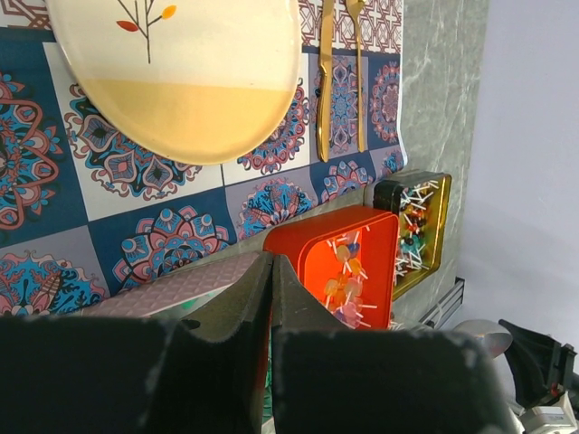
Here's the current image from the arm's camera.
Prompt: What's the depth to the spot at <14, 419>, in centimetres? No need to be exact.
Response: 3 centimetres

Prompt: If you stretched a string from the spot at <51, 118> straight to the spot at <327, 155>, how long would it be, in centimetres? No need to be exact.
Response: 27 centimetres

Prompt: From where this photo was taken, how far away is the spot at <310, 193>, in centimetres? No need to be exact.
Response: 40 centimetres

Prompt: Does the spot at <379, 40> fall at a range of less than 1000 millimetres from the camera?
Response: yes

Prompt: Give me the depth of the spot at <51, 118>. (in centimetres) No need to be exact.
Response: 22 centimetres

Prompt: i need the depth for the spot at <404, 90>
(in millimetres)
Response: 515 millimetres

